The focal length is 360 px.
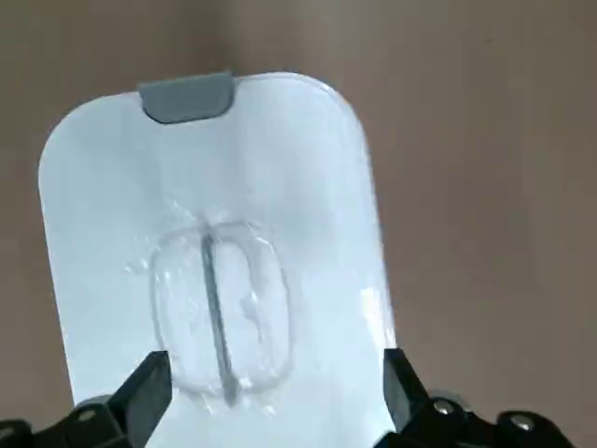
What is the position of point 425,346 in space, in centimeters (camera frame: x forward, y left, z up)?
(34.0, -11.9, -11.5)

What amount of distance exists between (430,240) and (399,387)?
0.246m

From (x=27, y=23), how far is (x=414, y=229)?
15.81 inches

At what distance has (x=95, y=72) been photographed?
0.327 metres

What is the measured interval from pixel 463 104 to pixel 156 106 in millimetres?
265

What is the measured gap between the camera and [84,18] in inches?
12.89

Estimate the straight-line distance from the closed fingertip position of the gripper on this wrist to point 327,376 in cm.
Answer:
12.6

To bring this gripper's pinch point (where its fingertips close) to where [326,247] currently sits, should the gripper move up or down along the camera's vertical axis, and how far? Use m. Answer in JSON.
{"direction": "up", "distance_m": 0.038}

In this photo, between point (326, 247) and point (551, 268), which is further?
point (551, 268)

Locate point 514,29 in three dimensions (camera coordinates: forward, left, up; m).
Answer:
(0.327, -0.196, 0.179)

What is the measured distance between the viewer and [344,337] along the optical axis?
0.262 meters

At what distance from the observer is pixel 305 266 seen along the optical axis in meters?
0.268

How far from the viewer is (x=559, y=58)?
328 millimetres

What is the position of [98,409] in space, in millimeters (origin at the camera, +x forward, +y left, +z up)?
(101, 57, -52)

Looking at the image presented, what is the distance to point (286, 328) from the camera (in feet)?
0.890

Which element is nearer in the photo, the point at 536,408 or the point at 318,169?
the point at 318,169

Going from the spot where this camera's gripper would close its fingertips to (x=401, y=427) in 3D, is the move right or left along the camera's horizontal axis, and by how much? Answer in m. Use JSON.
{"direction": "right", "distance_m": 0.040}

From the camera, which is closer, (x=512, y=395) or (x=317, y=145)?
(x=317, y=145)

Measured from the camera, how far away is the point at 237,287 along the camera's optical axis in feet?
0.895

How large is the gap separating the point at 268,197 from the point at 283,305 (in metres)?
0.082

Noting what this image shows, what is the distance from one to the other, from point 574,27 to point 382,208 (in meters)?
0.238

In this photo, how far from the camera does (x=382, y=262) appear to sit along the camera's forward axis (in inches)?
10.31

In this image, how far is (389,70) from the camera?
12.95 inches

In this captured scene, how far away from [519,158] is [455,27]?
0.438 feet

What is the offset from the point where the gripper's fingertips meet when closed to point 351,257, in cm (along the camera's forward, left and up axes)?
(10.6, -4.6, 3.2)
